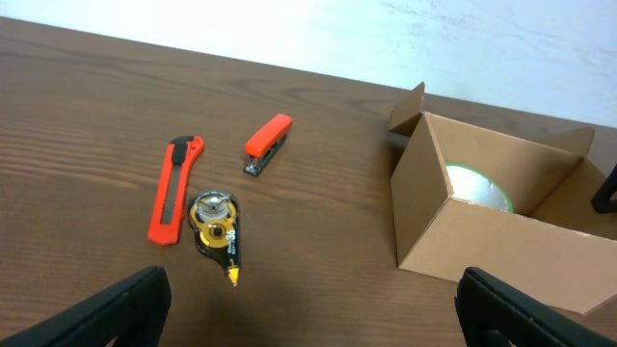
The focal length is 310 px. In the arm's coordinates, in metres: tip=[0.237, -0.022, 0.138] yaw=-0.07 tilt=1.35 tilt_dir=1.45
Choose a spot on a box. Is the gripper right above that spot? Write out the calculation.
Box: pixel (543, 246)
Where the gripper would land: below the picture
Offset right in the picture ≈ 0.202 m
Offset up in the picture ≈ 0.100 m
Picture right, in the arm's axes = (cos(yaw), sin(yaw)) = (cos(-0.07), sin(-0.07)) = (0.998, -0.070)
Picture up, in the arm's axes = (-sin(yaw), cos(yaw)) = (0.070, 0.998)
Move = offset right × picture right + offset up × picture up = 0.202 × (0.998, -0.070) + 0.100 × (0.070, 0.998) = (0.209, 0.086) m
New position = tip + move = (0.237, -0.022) + (0.209, 0.086) = (0.446, 0.064) m
Distance to move = √(0.209² + 0.086²) = 0.226 m
Lined up (within 0.02 m)? 0.226 ≥ 0.02, so no
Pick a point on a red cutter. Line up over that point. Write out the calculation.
Red cutter: pixel (185, 148)
Where the gripper would land: below the picture
Offset right in the picture ≈ -0.109 m
Offset up in the picture ≈ 0.229 m
Picture right, in the arm's axes = (cos(yaw), sin(yaw)) = (cos(-0.07), sin(-0.07)) = (0.998, -0.070)
Picture up, in the arm's axes = (-sin(yaw), cos(yaw)) = (0.070, 0.998)
Move = offset right × picture right + offset up × picture up = -0.109 × (0.998, -0.070) + 0.229 × (0.070, 0.998) = (-0.093, 0.236) m
New position = tip + move = (0.237, -0.022) + (-0.093, 0.236) = (0.144, 0.214) m
Distance to move = √((-0.093)² + 0.236²) = 0.254 m
Already lined up (within 0.02 m)? 0.254 ≥ 0.02, so no
